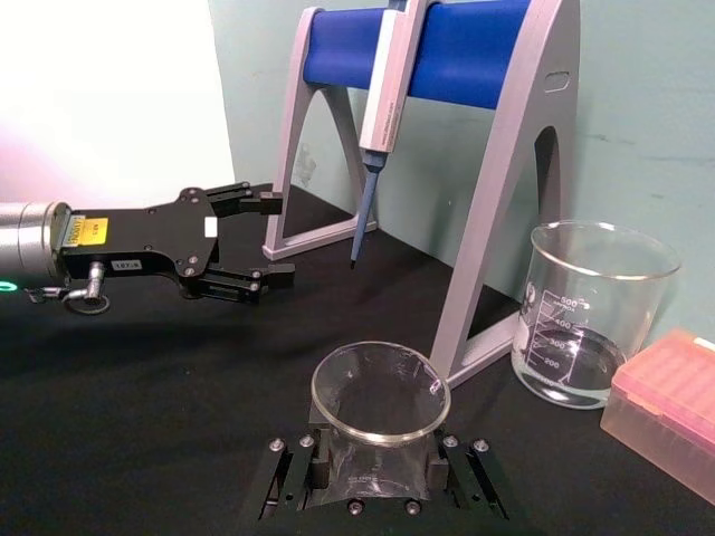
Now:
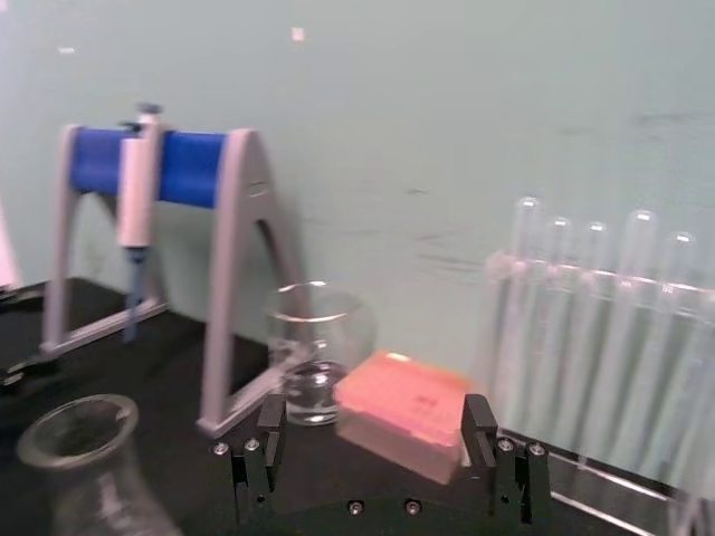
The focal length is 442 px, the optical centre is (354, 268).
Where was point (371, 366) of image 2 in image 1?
[666, 351]
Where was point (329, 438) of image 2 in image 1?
[587, 428]
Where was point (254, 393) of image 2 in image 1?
[487, 348]
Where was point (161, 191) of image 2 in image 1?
[411, 83]
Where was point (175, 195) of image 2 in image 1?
[431, 89]
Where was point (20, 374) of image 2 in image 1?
[260, 281]
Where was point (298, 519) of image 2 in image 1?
on the gripper
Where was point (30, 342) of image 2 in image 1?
[252, 242]
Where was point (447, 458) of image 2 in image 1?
out of view
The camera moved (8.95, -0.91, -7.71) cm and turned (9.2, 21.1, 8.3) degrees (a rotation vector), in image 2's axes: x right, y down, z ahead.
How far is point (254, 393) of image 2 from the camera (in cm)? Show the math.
Match in image 1: (487, 348)
Lens distortion: small
Corrected for the turn = (487, 348) rotated by (-9.2, -21.1, -8.3) degrees = (338, 411)
Shift in x = 338 - 254 = 84 px
Pixels from centre = 338 - 354 = -16 px
Depth = (focal length * move right - pixels from centre * move ahead) / shift = (442 * 8.95 - (-16) * (-7.71)) / 84 = (3955.9 - 123.36) / 84 = 3832.54 / 84 = 45.6 cm
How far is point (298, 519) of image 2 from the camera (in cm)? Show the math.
Match in image 1: it moves with the camera, so can't triangulate
Depth by eye ≈ 10.3 cm
